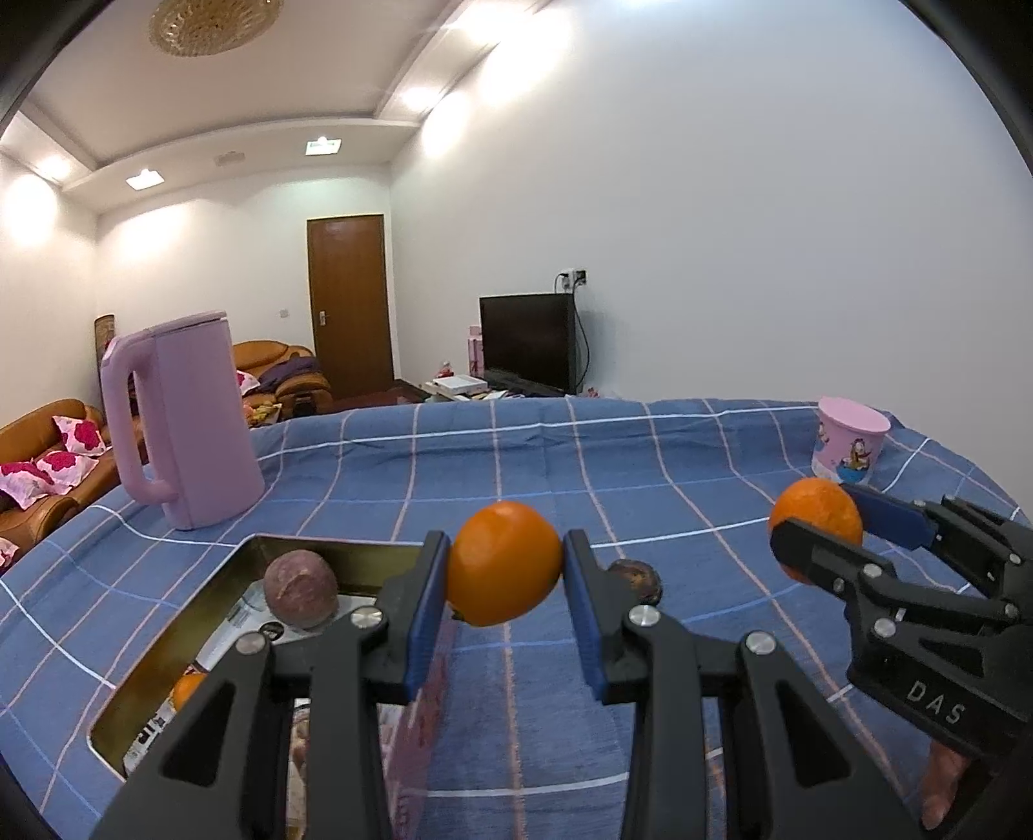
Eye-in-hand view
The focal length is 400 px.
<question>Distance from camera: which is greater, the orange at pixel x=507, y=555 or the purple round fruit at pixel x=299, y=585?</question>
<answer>The purple round fruit is farther.</answer>
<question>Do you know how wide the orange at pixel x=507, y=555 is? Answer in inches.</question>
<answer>It measures about 1.5 in.</answer>
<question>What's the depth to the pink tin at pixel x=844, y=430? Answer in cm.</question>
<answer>Its depth is about 30.8 cm.</answer>
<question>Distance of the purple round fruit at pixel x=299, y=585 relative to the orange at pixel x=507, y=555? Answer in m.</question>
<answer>approx 0.153 m</answer>
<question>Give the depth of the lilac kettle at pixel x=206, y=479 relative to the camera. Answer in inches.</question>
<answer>Close to 12.4 in.</answer>
